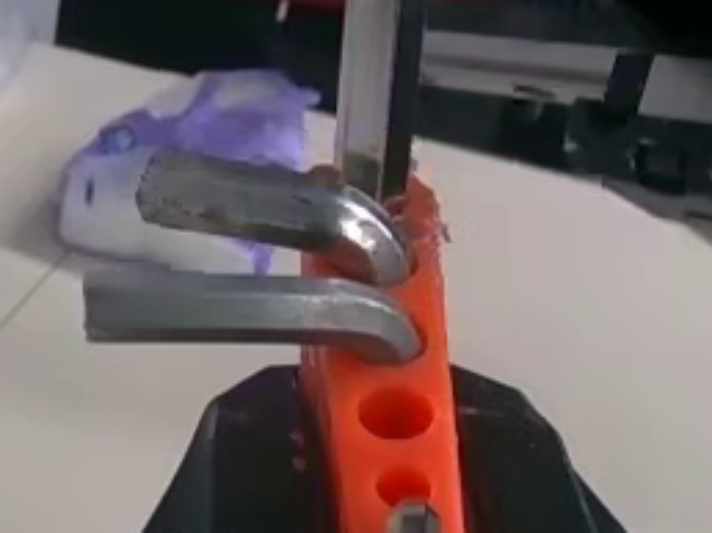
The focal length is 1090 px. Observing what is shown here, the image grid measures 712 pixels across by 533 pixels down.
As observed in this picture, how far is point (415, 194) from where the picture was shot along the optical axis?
81 millimetres

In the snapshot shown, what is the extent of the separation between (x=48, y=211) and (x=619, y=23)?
393mm

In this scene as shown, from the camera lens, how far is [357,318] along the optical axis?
0.230 feet

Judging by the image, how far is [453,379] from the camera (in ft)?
0.27

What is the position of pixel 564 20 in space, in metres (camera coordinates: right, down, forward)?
(0.023, -0.027, 0.124)

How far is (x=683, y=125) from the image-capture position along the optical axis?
0.12m

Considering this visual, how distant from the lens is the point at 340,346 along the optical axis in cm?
7.1

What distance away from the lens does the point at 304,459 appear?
0.239 feet

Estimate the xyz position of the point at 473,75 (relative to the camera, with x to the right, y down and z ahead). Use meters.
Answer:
(0.014, -0.023, 0.134)

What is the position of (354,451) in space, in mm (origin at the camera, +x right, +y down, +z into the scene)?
(0, 12, 68)

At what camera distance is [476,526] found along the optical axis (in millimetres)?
70

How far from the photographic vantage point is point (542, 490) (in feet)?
0.24

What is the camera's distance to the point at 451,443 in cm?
6.9
